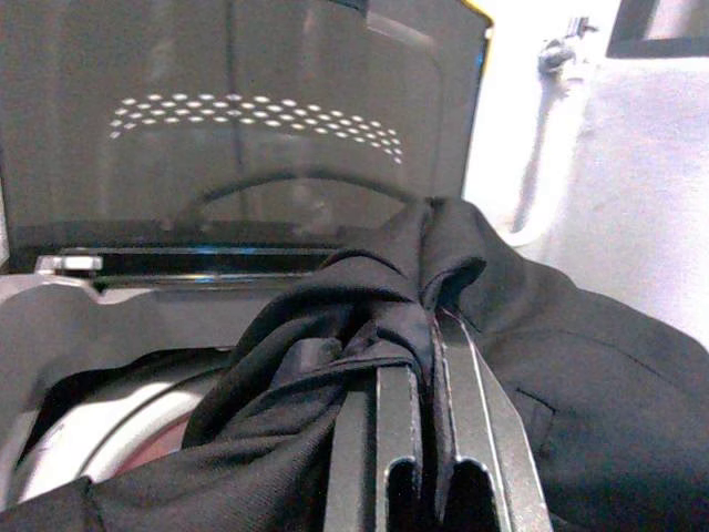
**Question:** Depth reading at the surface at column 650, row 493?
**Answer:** 8.8cm

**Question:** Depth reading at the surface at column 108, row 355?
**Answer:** 38.6cm

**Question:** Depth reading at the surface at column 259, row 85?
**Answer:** 39.5cm

